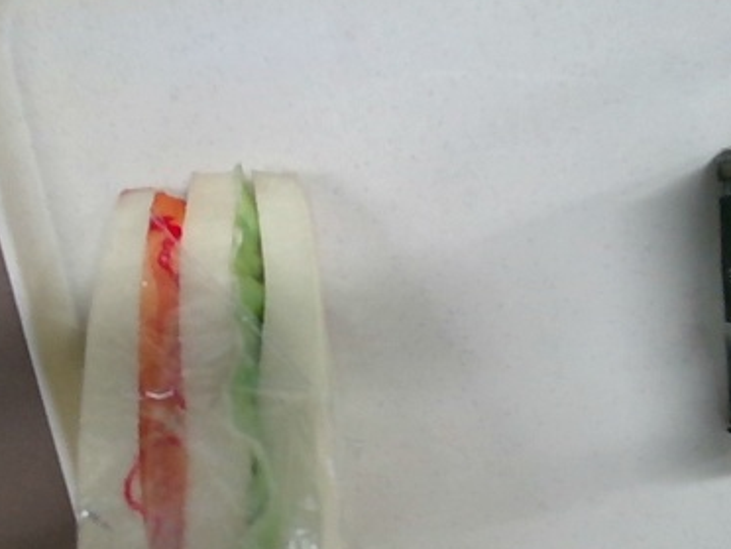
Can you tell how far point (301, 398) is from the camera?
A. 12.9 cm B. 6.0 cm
A

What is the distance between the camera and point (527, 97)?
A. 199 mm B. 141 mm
A

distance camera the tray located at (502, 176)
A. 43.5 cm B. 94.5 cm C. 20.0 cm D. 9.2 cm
C

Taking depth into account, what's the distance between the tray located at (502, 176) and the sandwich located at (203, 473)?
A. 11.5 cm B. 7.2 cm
A

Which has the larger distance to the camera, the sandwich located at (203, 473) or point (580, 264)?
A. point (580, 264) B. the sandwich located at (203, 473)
A

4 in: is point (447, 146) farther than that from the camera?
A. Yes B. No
A

